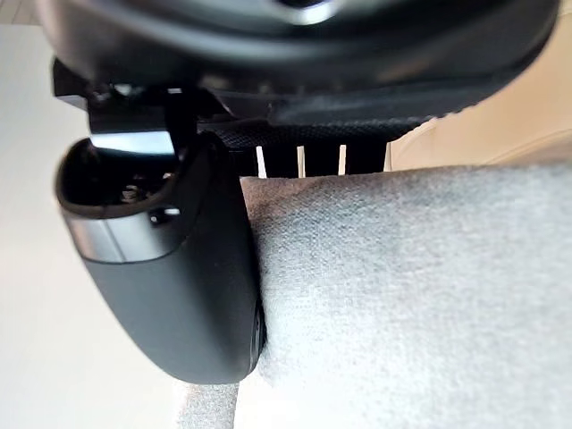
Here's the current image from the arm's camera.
The cloth near [410, 294] and the surface at [229, 302] sit about 1.8 inches from each other.
The surface at [353, 332] and the surface at [420, 252] sit about 1.1 inches from each other.
The surface at [416, 82] and the surface at [513, 141] sit about 19.2 inches from each other.
The surface at [127, 92] and the surface at [513, 244] sit about 3.5 inches from each other.
The cloth near [410, 294] is more remote from the camera than the surface at [127, 92] by 0.9 inches.
The additional distance from the camera to the surface at [420, 252], beyond the surface at [416, 82], is 0.9 inches.
From the look of it, the surface at [513, 244] is 2.6 inches from the camera.
From where the picture was taken, the surface at [513, 141] is about 16.1 inches away.
